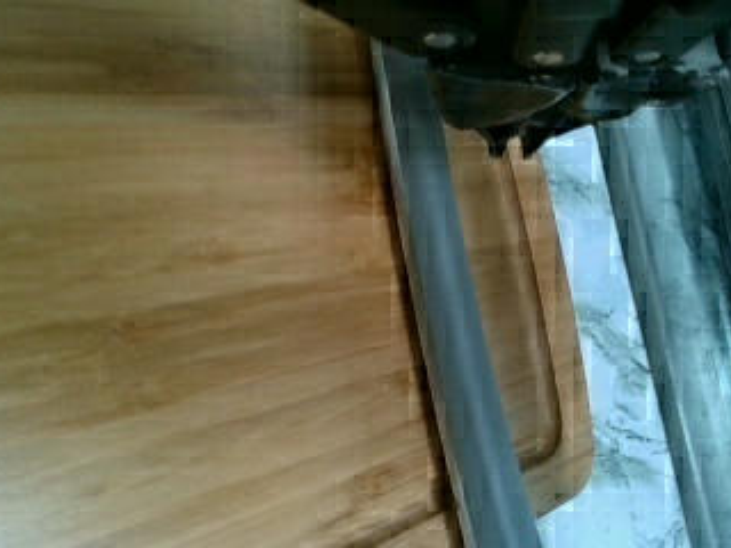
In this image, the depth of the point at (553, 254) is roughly 23.9 cm.
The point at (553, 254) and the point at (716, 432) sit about 13.0 cm from each other.
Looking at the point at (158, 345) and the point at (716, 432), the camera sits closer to the point at (158, 345).
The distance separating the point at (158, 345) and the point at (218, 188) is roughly 4.1 cm.
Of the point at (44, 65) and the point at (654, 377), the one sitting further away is the point at (654, 377).
